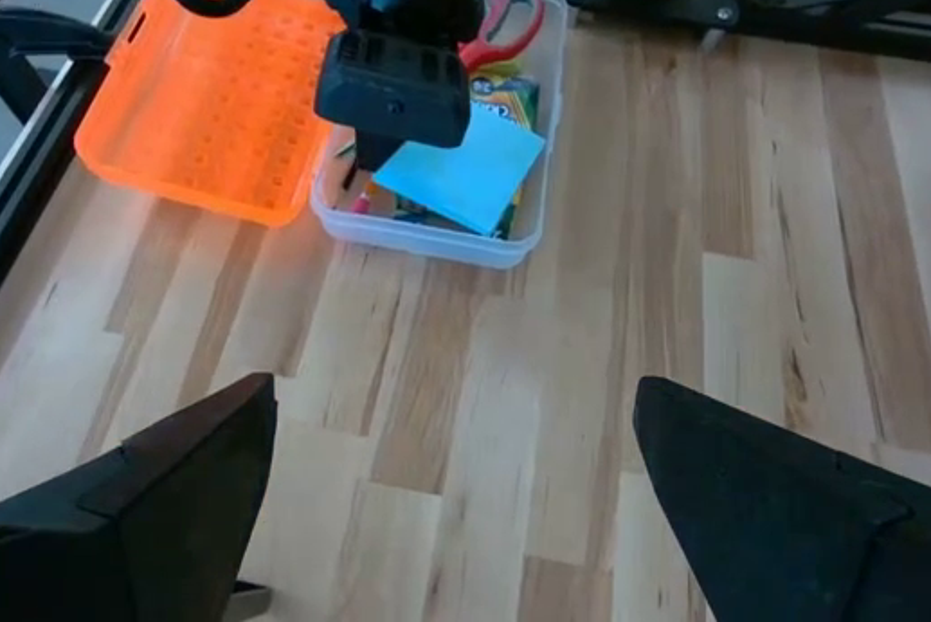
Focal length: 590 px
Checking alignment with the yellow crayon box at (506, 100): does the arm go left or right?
Right.
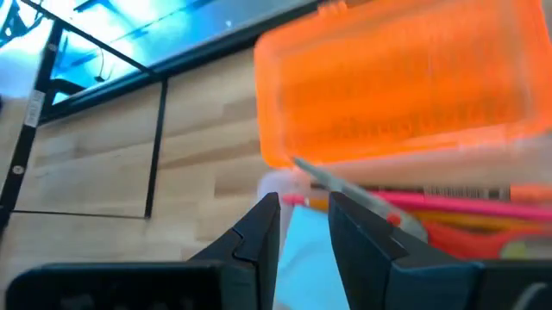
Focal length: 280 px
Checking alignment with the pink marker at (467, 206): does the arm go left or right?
Right.
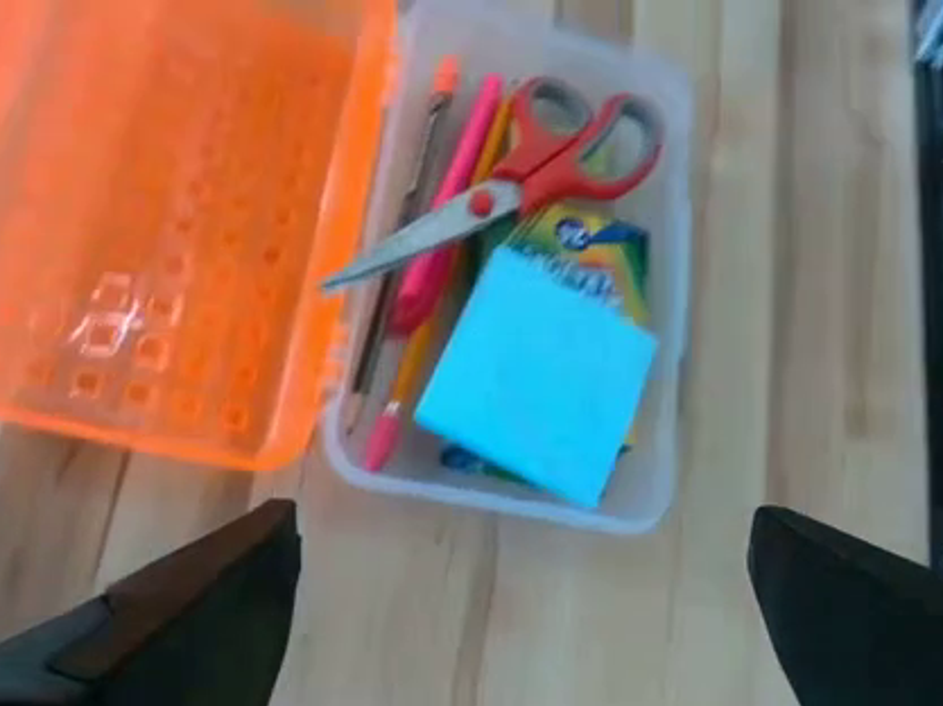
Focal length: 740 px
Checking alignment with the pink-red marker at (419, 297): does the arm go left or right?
Left.
